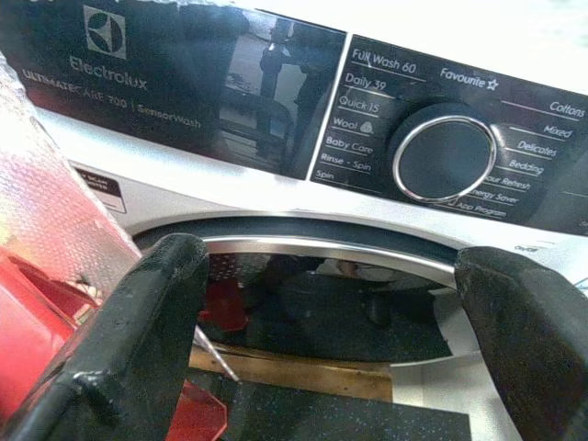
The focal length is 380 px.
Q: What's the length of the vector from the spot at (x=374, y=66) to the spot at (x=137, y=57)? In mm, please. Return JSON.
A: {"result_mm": 115}
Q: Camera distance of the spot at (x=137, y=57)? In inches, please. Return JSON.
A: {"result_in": 7}
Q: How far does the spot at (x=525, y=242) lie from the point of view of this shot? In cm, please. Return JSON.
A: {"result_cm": 24}
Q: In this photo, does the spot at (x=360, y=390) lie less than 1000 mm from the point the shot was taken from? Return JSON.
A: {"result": true}
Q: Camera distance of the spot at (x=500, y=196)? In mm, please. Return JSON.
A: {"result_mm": 214}
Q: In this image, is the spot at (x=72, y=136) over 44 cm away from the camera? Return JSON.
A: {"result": false}
